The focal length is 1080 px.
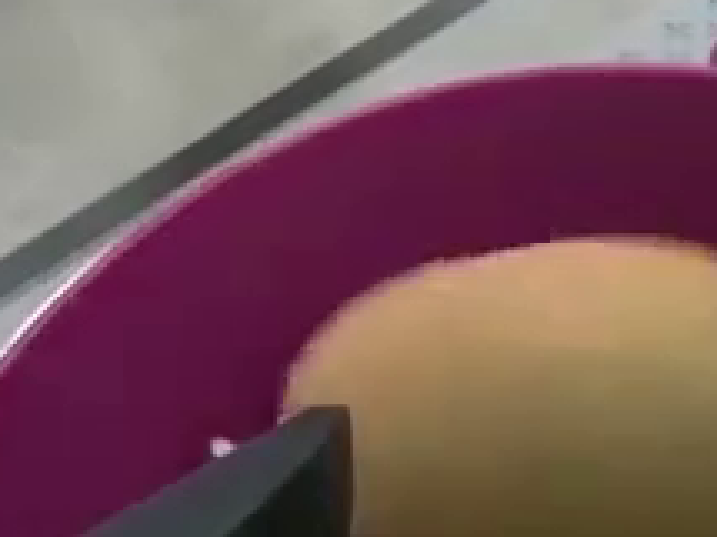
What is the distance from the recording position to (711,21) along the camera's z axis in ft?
0.843

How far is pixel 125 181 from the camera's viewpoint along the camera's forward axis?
181.5 centimetres

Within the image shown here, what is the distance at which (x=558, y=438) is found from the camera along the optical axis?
0.411 ft

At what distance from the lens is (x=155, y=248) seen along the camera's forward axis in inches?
5.98

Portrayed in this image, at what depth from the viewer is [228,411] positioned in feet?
0.530

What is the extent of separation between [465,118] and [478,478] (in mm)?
57

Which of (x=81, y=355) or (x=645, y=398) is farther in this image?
(x=81, y=355)

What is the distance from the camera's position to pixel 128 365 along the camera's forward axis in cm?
15.2

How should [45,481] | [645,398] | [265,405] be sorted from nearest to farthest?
[645,398], [45,481], [265,405]

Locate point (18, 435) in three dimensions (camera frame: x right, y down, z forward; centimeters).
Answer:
(-4.1, 2.0, 14.2)

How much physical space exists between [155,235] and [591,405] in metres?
0.063

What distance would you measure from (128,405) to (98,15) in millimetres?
2091

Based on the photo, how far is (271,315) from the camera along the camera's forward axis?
16.2 centimetres

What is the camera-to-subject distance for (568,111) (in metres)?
0.158

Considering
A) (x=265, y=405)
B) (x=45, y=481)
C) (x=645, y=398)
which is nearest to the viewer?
(x=645, y=398)

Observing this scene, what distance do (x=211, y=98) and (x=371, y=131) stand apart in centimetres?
178.4

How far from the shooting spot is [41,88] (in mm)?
2022

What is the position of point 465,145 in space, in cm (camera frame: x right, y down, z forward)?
(1.6, -1.8, 16.1)

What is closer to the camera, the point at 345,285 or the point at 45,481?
the point at 45,481

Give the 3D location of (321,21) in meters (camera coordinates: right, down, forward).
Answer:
(-0.058, -0.444, 1.988)

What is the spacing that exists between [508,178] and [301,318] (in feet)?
0.122
